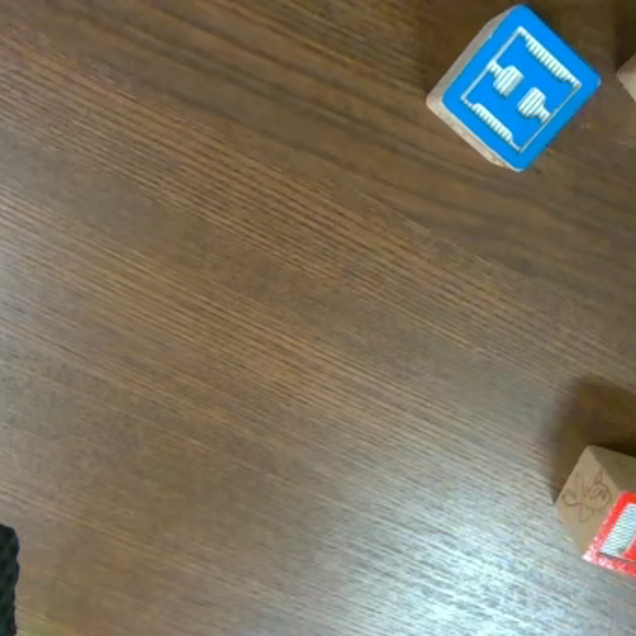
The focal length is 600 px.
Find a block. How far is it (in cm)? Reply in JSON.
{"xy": [510, 93], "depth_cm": 15.4}
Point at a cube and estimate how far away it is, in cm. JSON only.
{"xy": [618, 484], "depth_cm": 19.5}
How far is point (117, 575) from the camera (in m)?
0.25
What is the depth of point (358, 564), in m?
0.24
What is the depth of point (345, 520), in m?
0.24
